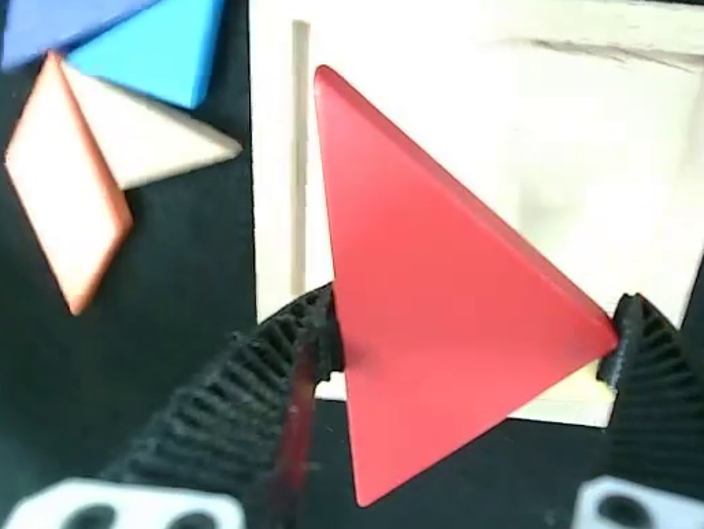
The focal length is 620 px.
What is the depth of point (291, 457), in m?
0.091
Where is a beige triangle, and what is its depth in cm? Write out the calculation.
Position in the image: (149, 143)
Endpoints: (119, 185), (154, 102)
Apparent size = √((154 - 119)² + (185 - 102)²) = 90 px
True size ≈ 2.6 cm
Depth = focal length · true size / apparent size = 620 · 2.6 / 90 = 17.9 cm
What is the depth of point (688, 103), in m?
0.159
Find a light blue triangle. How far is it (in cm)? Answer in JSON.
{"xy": [158, 54], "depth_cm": 16.2}
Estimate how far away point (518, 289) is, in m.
0.110
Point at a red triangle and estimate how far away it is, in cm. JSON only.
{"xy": [414, 311], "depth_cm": 11.4}
